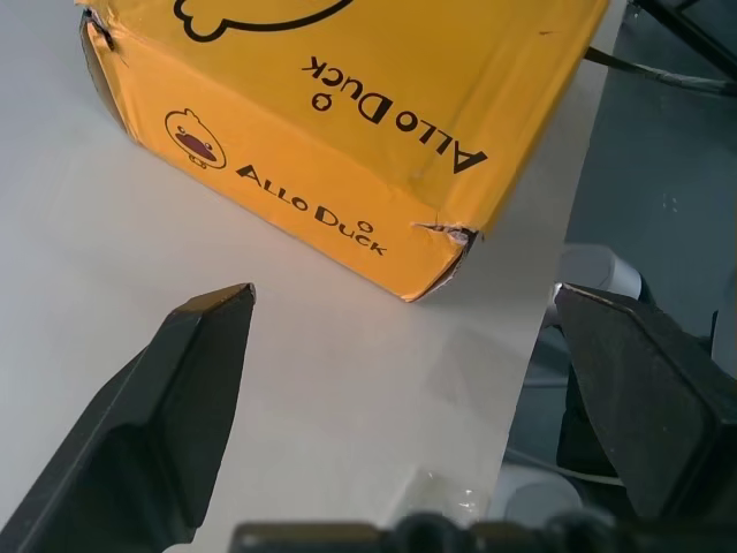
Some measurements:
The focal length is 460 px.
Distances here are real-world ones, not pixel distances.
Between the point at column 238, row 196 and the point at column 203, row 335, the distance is 15.1 centimeters.
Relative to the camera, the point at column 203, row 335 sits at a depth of 7.3 centimeters.
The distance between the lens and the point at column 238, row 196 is 21.2 centimeters.
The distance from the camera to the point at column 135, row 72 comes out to 17.3 centimeters.
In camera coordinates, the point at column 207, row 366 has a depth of 7.4 centimeters.
